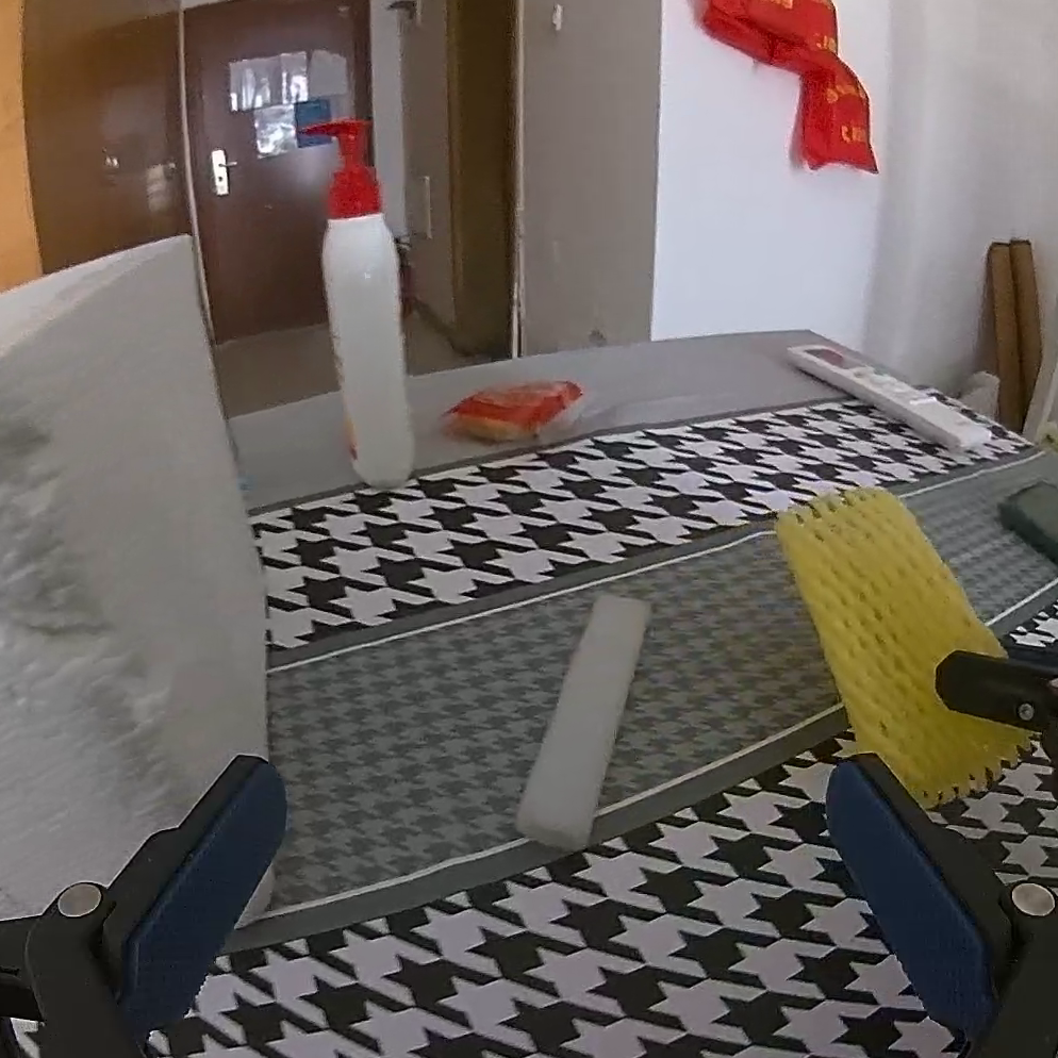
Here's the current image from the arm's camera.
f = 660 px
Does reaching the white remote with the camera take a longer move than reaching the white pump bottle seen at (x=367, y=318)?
yes
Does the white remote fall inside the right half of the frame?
yes
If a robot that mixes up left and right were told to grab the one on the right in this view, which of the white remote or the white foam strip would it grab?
the white foam strip
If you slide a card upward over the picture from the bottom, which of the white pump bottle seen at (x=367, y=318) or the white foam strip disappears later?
the white pump bottle
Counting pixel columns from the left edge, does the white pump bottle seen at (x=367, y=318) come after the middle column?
no
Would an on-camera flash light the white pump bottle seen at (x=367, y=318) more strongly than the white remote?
yes
